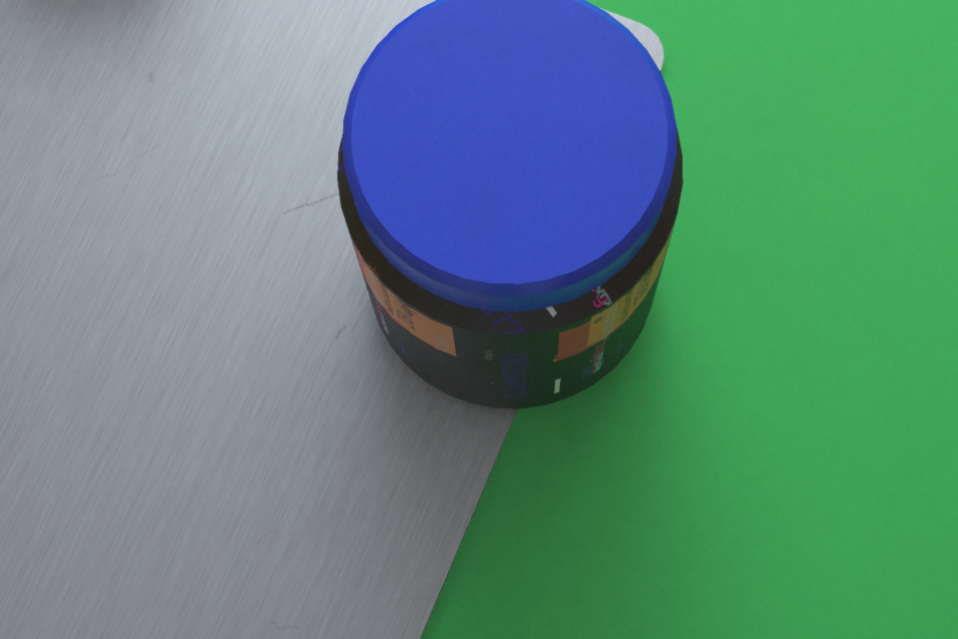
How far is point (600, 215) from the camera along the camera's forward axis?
329 mm

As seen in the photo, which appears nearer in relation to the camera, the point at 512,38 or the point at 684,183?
the point at 512,38

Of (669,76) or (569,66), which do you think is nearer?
(569,66)

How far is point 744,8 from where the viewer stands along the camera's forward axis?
0.451 meters

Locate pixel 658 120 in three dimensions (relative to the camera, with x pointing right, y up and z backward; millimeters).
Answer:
(36, 40, -334)

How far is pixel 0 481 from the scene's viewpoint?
0.418 m

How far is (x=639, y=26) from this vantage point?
0.447 metres

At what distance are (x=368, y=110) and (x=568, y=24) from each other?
0.045 meters

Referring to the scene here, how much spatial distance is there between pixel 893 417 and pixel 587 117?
0.136m

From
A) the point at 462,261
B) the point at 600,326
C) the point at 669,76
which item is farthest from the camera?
the point at 669,76

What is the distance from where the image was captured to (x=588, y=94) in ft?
1.102

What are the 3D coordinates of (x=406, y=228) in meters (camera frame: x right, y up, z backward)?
(-0.014, 0.018, -0.329)

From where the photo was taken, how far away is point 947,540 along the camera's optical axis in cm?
41.1

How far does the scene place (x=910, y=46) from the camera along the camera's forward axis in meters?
0.446

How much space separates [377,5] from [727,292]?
0.123 meters

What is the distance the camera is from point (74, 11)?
45.2cm

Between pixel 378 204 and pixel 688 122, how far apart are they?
13.8cm
